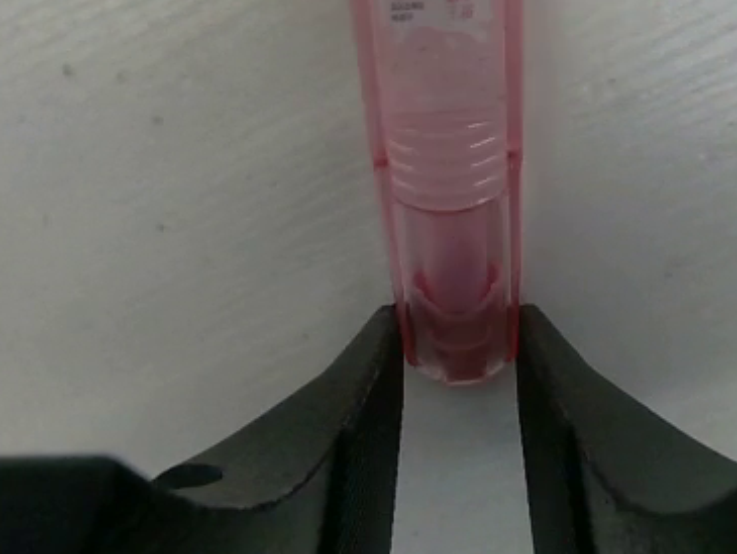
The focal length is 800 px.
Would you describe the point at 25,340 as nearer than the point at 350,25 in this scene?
No

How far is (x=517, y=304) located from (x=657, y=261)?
0.088 ft

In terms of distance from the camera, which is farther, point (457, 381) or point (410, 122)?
point (457, 381)

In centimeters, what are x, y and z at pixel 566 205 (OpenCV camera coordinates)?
(3.5, -1.3, 13.8)

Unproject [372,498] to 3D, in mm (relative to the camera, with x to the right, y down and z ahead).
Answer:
(1, 28, 103)

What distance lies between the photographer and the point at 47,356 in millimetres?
169

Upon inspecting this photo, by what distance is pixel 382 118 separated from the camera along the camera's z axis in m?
0.127

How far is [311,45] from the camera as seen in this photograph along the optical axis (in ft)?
0.434

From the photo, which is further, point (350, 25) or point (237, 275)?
point (237, 275)

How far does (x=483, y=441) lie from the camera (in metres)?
0.162

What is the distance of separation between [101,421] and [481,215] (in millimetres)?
94

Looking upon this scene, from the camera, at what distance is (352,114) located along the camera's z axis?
136 mm

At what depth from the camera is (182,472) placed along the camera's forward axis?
0.274 feet

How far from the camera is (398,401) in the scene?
13.8 cm

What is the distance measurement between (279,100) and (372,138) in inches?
0.72

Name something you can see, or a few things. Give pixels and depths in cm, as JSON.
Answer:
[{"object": "translucent pink eraser", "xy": [433, 124], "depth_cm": 12.3}]

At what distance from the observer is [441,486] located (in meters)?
0.169

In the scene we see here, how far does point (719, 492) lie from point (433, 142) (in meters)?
0.073
